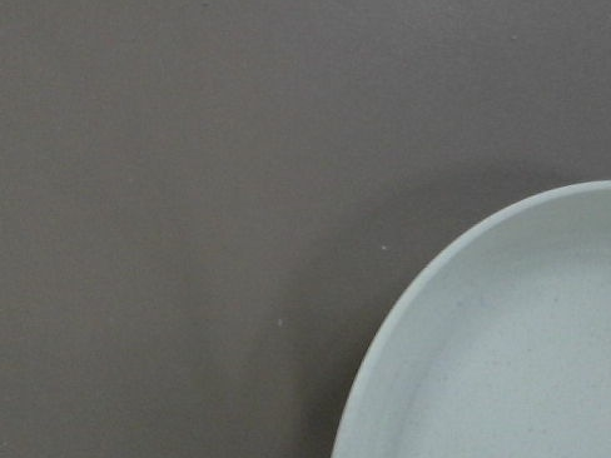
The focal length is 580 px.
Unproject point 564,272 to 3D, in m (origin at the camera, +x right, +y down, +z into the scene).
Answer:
(0.082, 0.014, 0.187)

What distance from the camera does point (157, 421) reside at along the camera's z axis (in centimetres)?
17.1

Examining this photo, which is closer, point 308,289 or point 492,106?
point 308,289

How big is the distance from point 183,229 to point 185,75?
0.167ft

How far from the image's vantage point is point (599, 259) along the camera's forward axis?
7.41 inches

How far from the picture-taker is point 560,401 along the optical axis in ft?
0.601

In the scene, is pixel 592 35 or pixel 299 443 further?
pixel 592 35

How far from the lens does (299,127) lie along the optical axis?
0.193m

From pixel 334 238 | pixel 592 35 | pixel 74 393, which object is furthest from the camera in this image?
pixel 592 35

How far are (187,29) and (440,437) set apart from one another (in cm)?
15.1

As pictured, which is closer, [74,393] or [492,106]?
[74,393]

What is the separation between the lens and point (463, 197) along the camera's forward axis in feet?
0.656

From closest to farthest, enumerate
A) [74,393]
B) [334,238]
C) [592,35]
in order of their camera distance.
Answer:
1. [74,393]
2. [334,238]
3. [592,35]

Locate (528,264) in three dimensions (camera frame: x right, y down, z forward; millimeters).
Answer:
(70, 11, 182)

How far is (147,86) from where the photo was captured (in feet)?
0.610

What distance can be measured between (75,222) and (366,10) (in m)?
0.121

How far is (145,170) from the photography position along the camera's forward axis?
182 mm

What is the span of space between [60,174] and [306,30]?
9.3 cm

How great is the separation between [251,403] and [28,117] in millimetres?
111

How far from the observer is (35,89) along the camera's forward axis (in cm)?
18.0

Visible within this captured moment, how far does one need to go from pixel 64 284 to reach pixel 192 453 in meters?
0.062

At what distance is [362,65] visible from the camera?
0.201m

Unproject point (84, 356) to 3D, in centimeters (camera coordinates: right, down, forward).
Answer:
(-6.5, 3.7, 17.0)
